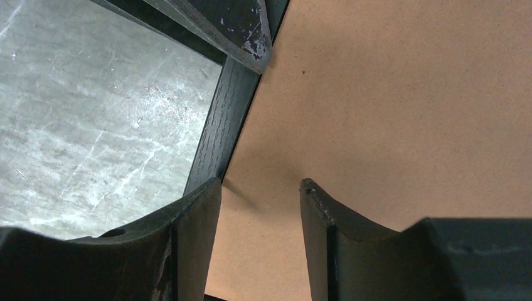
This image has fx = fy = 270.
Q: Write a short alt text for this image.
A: Black gripper fingers above a tan surface with a black edge, next to a scratched grey area.
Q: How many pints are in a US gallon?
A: 8 pints
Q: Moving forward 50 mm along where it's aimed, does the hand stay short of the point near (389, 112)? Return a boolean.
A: false
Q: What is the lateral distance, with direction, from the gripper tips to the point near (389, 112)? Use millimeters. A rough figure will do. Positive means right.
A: 68
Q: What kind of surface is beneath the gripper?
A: A flat, plain tan surface
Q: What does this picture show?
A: Two dark gripper fingers reach over a plain tan surface bordered by a black strip, with a scuffed grey surface on the other side and a dark object at the top.
